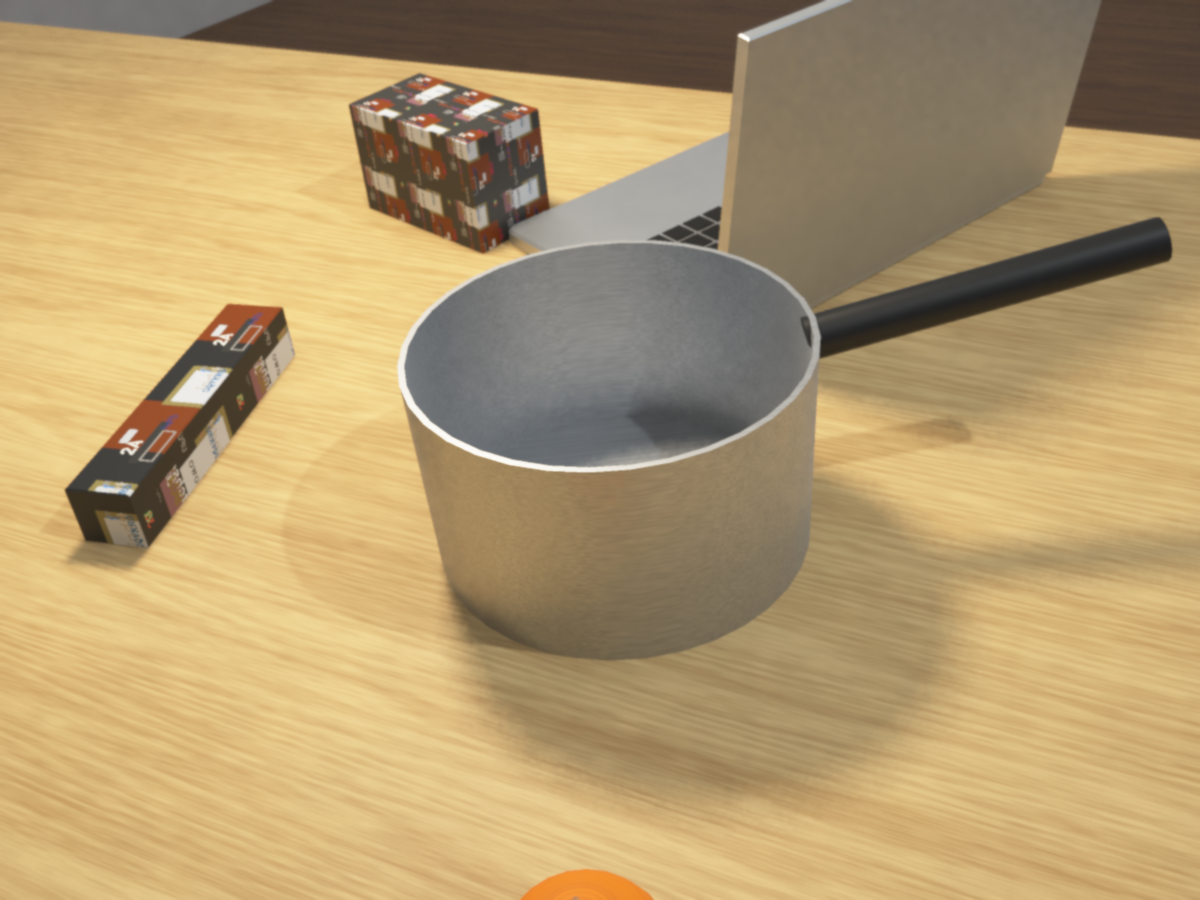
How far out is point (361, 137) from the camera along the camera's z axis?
3.220ft

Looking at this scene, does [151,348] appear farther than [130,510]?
Yes

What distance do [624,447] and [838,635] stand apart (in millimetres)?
181

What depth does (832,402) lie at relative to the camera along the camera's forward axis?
0.772 meters

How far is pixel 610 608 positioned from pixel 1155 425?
0.339m

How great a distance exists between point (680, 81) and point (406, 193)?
85.10 inches

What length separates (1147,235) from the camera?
2.017ft

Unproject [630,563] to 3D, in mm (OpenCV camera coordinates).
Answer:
(13, 50, 583)

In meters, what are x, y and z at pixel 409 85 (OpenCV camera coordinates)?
(-0.142, -0.272, 0.990)

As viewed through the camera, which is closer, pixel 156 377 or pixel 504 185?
pixel 156 377

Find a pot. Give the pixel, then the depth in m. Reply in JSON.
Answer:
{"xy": [648, 393], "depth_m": 0.760}

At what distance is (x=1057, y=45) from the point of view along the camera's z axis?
2.848 ft

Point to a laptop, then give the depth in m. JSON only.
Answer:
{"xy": [855, 139], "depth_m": 0.778}

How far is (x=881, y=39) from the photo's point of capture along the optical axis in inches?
29.14

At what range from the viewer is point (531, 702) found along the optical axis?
0.605m

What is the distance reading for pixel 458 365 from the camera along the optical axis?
0.698 metres

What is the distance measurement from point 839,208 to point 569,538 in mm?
337

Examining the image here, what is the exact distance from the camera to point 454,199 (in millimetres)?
940

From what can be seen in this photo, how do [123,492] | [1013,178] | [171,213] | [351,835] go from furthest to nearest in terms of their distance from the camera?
[171,213]
[1013,178]
[123,492]
[351,835]
